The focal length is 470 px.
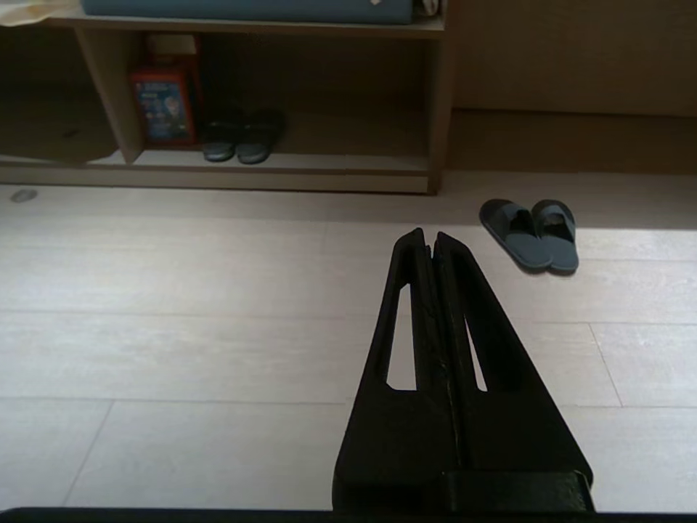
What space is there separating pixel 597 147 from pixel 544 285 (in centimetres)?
69.8

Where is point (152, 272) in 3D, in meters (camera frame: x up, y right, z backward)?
(-0.025, -0.432, -1.082)

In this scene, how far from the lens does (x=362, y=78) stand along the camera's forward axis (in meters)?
1.564

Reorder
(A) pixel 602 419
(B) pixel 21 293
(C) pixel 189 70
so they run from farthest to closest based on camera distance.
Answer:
(C) pixel 189 70, (B) pixel 21 293, (A) pixel 602 419

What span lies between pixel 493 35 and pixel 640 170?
630mm

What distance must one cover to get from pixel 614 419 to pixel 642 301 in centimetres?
32.4

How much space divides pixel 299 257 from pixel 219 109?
1.983 feet

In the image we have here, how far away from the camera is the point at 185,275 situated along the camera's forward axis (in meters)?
1.071

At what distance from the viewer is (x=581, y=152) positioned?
141.6 centimetres

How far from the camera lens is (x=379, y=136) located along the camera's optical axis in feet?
4.473

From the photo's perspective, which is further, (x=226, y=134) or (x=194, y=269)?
(x=226, y=134)

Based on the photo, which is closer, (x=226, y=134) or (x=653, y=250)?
(x=653, y=250)

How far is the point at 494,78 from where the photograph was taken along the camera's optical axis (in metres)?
1.547

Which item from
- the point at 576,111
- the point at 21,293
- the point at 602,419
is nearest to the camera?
the point at 602,419

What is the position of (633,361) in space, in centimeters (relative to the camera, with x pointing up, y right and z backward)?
(-19.5, 55.6, -85.7)

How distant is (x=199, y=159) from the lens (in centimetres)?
128.8

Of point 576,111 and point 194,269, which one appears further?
point 576,111

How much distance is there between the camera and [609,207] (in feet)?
3.973

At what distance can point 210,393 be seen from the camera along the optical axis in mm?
850

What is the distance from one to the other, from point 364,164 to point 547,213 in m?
0.491

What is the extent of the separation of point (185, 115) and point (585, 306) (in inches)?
43.90

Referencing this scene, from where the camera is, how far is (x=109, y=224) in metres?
1.214

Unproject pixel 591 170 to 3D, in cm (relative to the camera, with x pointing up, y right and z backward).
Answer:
(27.6, 73.3, -134.1)
